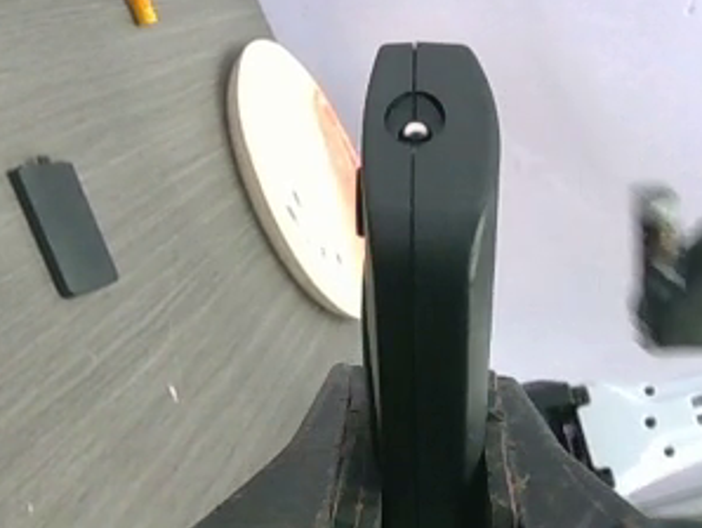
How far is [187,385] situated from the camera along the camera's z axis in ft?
1.470

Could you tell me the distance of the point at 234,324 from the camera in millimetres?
513

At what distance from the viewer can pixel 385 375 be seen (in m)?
0.092

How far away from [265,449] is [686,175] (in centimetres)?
44.4

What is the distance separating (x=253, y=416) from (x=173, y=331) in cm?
7.2

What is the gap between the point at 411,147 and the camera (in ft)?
0.291

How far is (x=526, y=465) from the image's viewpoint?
9.9 cm

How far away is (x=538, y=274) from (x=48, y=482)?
0.536 m

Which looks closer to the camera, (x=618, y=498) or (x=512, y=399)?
(x=618, y=498)

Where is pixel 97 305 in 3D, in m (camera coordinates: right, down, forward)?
(-0.107, 0.018, 0.408)

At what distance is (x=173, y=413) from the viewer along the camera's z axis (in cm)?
43.0

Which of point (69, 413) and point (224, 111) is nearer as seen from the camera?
point (69, 413)

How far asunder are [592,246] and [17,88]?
1.686ft

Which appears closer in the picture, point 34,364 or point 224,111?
point 34,364

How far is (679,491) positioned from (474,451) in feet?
2.566

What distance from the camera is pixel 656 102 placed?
28.75 inches

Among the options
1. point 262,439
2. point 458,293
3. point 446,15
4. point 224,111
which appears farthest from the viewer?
point 446,15

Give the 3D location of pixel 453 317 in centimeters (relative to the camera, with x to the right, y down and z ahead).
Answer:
(1.0, 0.5, 8.8)

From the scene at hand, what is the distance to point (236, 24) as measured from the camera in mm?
667

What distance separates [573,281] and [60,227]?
51.1cm

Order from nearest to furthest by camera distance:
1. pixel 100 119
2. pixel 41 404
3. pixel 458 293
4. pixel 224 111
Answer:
1. pixel 458 293
2. pixel 41 404
3. pixel 100 119
4. pixel 224 111

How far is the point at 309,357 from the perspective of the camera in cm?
58.3

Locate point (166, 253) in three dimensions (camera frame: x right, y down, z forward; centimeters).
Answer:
(-9.1, -0.5, 47.2)
